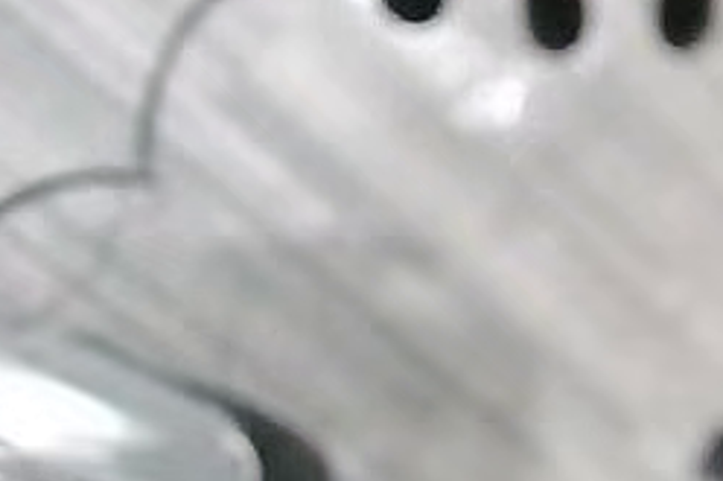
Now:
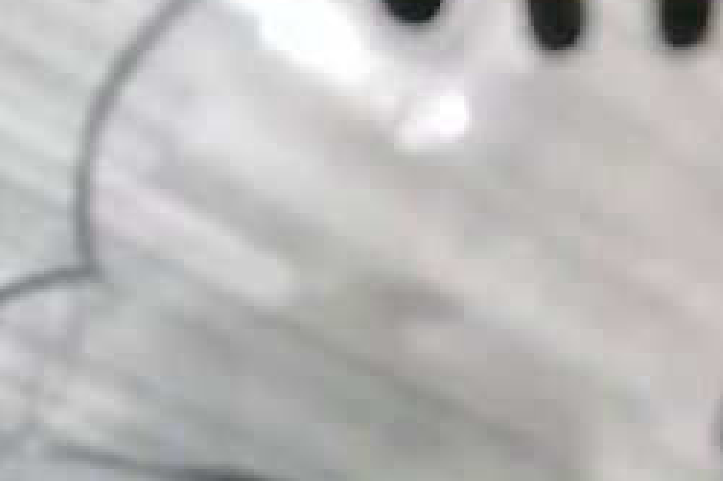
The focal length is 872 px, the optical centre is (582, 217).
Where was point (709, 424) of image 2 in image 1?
[690, 451]
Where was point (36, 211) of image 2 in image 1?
[105, 110]
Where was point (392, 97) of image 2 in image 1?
[456, 72]
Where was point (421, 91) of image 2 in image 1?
[485, 73]
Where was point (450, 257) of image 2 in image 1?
[479, 237]
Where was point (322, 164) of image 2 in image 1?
[378, 122]
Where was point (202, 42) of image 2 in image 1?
out of view
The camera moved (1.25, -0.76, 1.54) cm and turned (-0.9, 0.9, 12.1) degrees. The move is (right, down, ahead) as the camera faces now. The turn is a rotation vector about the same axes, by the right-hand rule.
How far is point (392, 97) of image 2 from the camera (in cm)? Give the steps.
Match in image 1: (456, 72)
Lens distortion: small
With the camera's turn undone = (456, 72) rotated by (0.9, -0.9, -12.1) degrees = (413, 89)
Disparity in x = 413 − 392 = 21 px
Pixels from centre = 413 − 582 = -169 px
Depth = (focal length × move right − pixels from centre × move ahead) ÷ disparity = (872 × 1.25 − (-169) × 1.54) ÷ 21 = (1090 − (-260.26)) ÷ 21 = 1350.26 ÷ 21 = 64.3 cm
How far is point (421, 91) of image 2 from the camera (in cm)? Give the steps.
Match in image 1: (485, 73)
Lens distortion: small
With the camera's turn undone = (485, 73) rotated by (0.9, -0.9, -12.1) degrees = (441, 84)
Disparity in x = 441 − 421 = 20 px
Pixels from centre = 441 − 582 = -141 px
Depth = (focal length × move right − pixels from centre × move ahead) ÷ disparity = (872 × 1.25 − (-141) × 1.54) ÷ 20 = (1090 − (-217.14)) ÷ 20 = 1307.14 ÷ 20 = 65.4 cm
